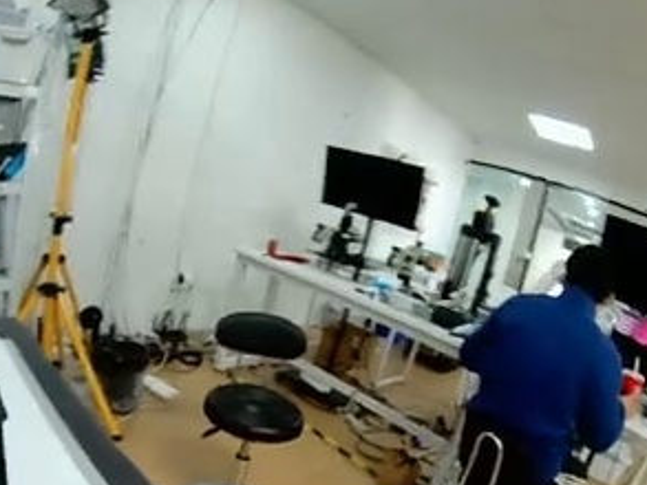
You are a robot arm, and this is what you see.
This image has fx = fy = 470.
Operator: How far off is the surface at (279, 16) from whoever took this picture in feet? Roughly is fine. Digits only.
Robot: 11
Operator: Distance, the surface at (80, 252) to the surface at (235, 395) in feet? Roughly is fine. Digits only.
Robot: 5
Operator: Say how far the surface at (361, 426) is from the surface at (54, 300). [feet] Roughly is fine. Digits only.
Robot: 6
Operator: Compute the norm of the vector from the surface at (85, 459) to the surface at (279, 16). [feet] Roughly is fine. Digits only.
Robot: 11
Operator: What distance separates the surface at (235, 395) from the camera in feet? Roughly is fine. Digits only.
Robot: 4
